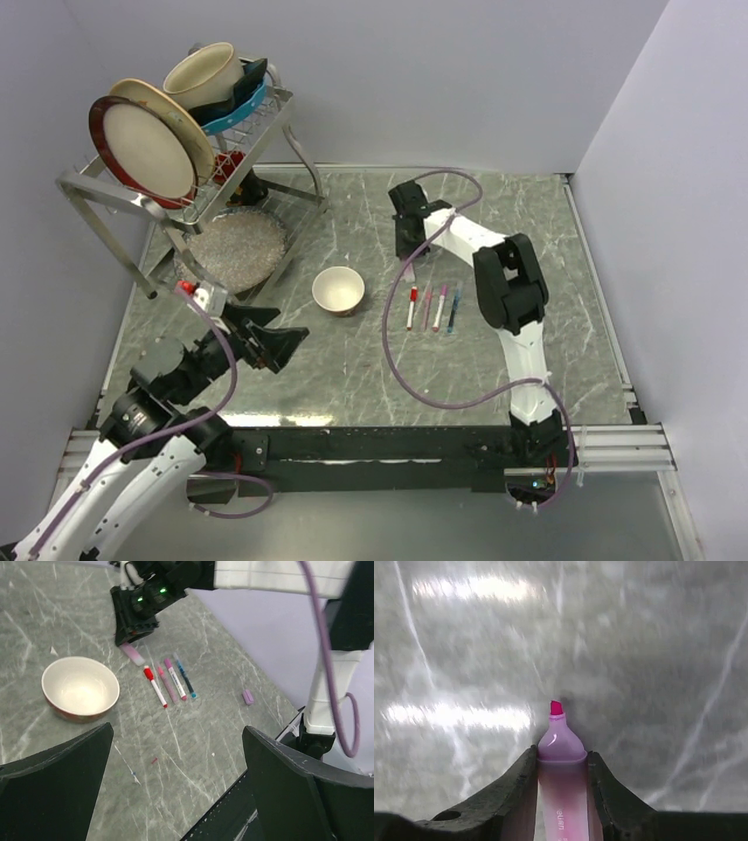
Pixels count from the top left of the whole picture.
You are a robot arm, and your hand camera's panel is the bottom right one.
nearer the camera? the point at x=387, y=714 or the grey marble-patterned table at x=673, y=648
Looks like the grey marble-patterned table at x=673, y=648.
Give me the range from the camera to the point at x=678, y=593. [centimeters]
Roughly 12.5 centimeters from the viewpoint.
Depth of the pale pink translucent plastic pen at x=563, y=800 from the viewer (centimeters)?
14.6 centimeters.
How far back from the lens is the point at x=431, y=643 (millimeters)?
Approximately 140 millimeters.
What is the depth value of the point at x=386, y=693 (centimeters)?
It's 15.0 centimeters away.
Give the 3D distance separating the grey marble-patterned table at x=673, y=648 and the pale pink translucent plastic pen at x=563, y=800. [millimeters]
Just about 83 millimeters.
